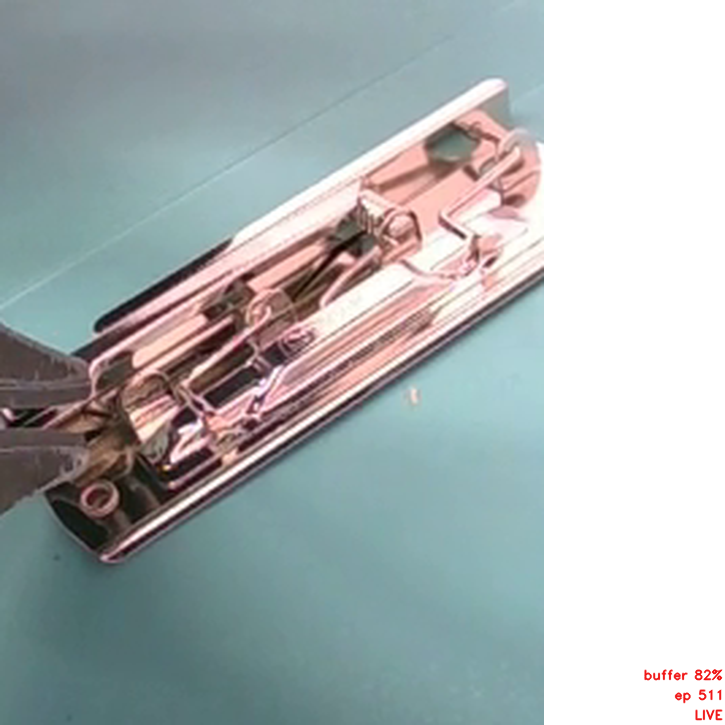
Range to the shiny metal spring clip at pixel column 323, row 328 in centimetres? 16.4 cm.
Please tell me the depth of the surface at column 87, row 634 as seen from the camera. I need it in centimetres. 14.0 cm.
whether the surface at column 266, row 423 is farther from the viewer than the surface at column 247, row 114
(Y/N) N.
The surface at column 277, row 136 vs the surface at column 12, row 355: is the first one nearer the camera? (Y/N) N.
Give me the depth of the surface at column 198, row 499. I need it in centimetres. 15.0 cm.
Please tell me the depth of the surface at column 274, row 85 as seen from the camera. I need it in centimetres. 20.4 cm.
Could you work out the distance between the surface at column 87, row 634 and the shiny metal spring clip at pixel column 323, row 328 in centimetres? 5.8 cm.
